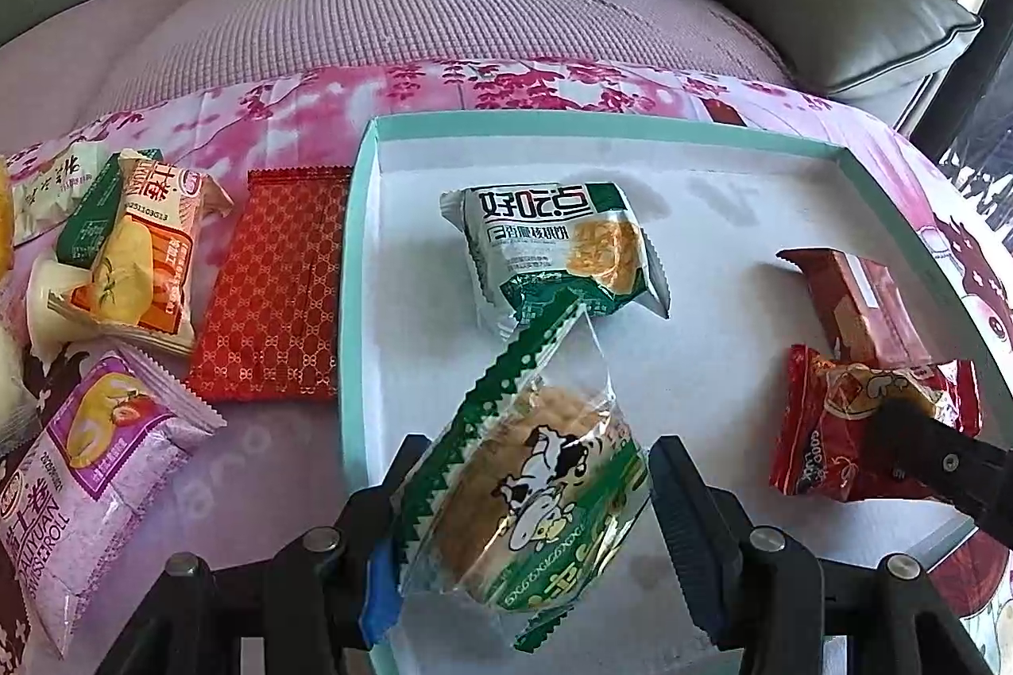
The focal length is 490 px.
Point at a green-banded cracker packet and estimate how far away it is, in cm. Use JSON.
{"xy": [533, 240], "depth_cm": 16.5}
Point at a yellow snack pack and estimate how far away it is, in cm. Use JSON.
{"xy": [141, 275], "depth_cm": 12.8}
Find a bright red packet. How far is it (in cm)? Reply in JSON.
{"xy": [268, 340], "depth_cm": 14.7}
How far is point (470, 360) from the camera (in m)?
0.165
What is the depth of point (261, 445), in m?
0.137
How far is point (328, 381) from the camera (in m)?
0.147
